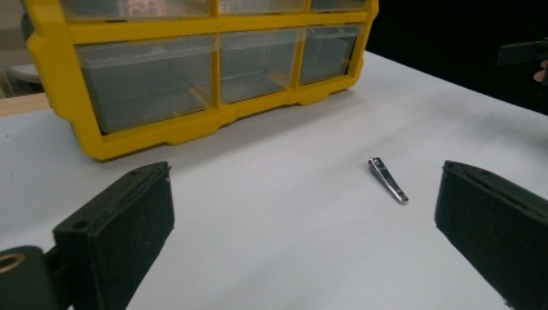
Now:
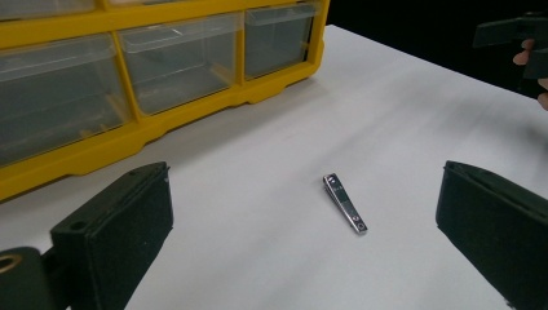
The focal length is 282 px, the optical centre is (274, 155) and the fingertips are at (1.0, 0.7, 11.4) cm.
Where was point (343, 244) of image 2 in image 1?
[386, 212]
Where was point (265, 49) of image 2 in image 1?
[314, 62]
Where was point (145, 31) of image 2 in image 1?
[236, 35]
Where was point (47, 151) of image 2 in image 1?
[150, 123]
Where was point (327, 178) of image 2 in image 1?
[373, 159]
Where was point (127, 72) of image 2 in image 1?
[219, 65]
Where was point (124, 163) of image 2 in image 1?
[205, 140]
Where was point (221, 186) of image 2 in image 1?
[282, 162]
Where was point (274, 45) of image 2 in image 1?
[321, 60]
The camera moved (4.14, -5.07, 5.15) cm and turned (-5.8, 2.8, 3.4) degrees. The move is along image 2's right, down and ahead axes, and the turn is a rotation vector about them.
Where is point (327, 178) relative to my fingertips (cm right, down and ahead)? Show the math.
Match in image 1: (373, 159)
Lens distortion: small
Without the rotation = (373, 159) rotated by (5.8, -2.8, -3.4) degrees = (357, 125)
Parallax in y = 125 − 178 = -53 px
Pixels from centre = 125 − 155 = -30 px
Depth = (focal length × move down − pixels from centre × move ahead) / parallax = (282 × (-5.07) − (-30) × 5.15) / (-53) = (-1429.74 − (-154.5)) / (-53) = -1275.24 / (-53) = 24.1 cm
Right of the camera = (x − centre x) × depth / focal length = (327 − 274) × 24.1 / 282 = 4.5 cm
Down from the camera = (y − centre y) × depth / focal length = (178 − 155) × 24.1 / 282 = 2.0 cm
Offset = (right, down, depth) − fingertips = (4.5, 2.0, 24.1) − (1.0, 0.7, 11.4) = (3.5, 1.3, 12.7) cm
If I closed now, would that point be between the fingertips? no
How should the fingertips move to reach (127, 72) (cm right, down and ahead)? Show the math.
Match in image 1: (219, 65)
Lens distortion: small
Without the rotation = (219, 65) rotated by (5.8, -2.8, -3.4) degrees = (196, 35)
Parallax in x = 196 − 127 = 69 px
Pixels from centre = 196 − 274 = -78 px
Depth = (focal length × move right − pixels from centre × move ahead) / parallax = (282 × 4.14 − (-78) × 5.15) / 69 = (1167.48 − (-401.7)) / 69 = 1569.18 / 69 = 22.7 cm
Right of the camera = (x − centre x) × depth / focal length = (127 − 274) × 22.7 / 282 = -11.8 cm
Down from the camera = (y − centre y) × depth / focal length = (72 − 155) × 22.7 / 282 = -6.7 cm
Offset = (right, down, depth) − fingertips = (-11.8, -6.7, 22.7) − (1.0, 0.7, 11.4) = (-12.8, -7.4, 11.3) cm
If I closed now, would that point be between the fingertips? no
